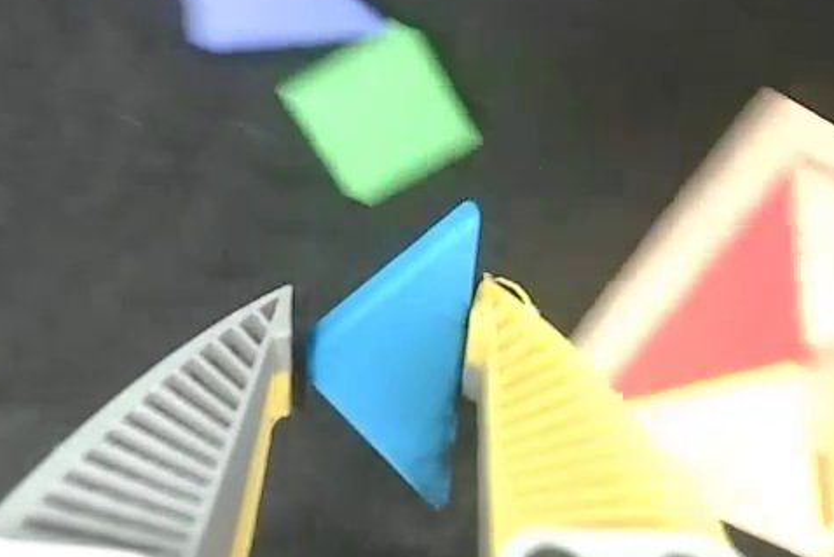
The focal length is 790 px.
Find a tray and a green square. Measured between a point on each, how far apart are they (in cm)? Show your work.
Tray: pixel (719, 178), depth: about 21.7 cm
Green square: pixel (377, 110), depth: about 20.8 cm
Gap in the image plane: about 9.5 cm
Depth gap = 21.7 - 20.8 = 0.9 cm
Total distance = sqrt(gap in the image plane^2 + depth gap^2) = sqrt(9.5^2 + 0.9^2) = 9.5 cm
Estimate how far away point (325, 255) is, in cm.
22.4
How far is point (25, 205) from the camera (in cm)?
21.8
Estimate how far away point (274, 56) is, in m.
0.20
